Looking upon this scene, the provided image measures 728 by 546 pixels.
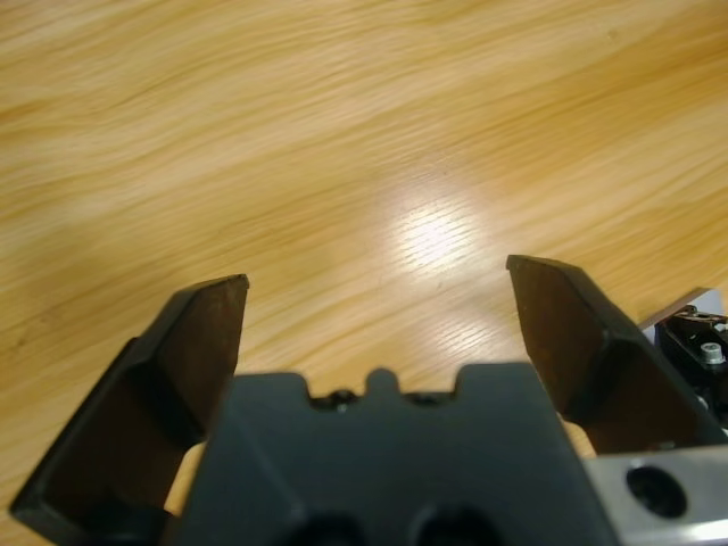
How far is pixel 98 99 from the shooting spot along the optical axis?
0.557ft

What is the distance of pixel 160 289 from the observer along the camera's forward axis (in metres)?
0.19

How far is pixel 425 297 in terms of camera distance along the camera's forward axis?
226mm

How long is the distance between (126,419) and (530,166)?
254mm

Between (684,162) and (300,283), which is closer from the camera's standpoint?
(300,283)

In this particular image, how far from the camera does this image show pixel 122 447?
0.07m

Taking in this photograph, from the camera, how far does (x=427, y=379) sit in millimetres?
235

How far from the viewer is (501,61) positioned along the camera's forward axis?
0.710ft

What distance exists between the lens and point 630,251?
0.26m

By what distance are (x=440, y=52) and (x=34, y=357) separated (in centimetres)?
29.2

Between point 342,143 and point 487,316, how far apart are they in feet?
0.49

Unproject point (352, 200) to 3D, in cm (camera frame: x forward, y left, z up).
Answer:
(20.7, 1.2, 5.8)

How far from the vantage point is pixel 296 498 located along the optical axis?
0.141 feet

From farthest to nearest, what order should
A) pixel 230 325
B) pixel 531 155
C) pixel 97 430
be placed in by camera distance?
pixel 531 155, pixel 230 325, pixel 97 430

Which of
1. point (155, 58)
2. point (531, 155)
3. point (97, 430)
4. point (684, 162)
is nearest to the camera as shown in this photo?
point (97, 430)

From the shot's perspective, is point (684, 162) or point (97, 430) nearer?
point (97, 430)

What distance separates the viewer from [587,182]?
24.3cm

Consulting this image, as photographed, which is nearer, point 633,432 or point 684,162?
point 633,432

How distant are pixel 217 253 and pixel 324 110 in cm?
10.3

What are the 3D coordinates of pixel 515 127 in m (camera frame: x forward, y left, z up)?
(0.225, -0.096, 0.111)

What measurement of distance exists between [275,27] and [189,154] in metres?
0.08

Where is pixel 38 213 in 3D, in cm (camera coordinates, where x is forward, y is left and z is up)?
(17.1, 17.3, 4.2)

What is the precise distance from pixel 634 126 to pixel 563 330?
0.825 feet
